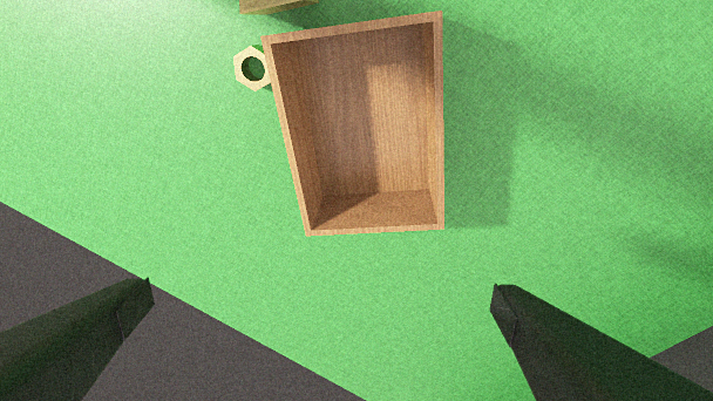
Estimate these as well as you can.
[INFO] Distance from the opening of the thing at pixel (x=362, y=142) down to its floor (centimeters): 7
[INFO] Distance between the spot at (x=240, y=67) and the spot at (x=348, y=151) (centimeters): 14
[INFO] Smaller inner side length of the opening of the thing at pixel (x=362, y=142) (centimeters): 13
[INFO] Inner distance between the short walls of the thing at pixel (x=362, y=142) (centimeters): 18
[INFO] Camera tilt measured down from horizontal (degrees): 60
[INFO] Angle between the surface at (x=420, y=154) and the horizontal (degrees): 0
